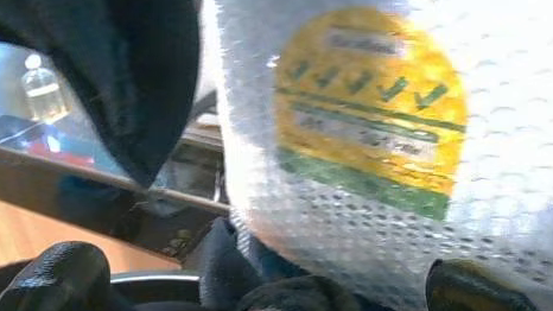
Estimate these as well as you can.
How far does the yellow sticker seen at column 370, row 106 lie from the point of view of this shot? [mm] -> 186
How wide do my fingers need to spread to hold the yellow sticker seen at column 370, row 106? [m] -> 0.08
